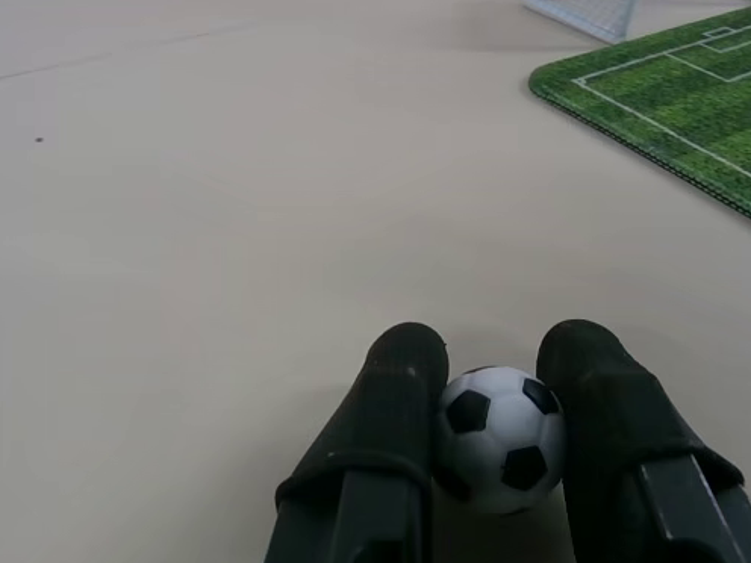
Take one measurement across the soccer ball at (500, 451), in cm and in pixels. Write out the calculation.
Physical span ≈ 2.0 cm
Endpoints: (500, 368), (500, 513)
Apparent span = 513 - 368 = 145 px
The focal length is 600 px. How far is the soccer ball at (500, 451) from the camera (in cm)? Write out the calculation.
Depth = focal length × physical span / apparent span = 600 × 2.0 / 145 = 8.3 cm
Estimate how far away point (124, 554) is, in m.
0.089
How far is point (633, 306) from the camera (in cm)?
12.9
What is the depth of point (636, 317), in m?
0.127
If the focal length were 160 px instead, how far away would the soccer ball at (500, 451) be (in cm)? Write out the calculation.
Depth = focal length × physical span / apparent span = 160 × 2.0 / 145 = 2.2 cm
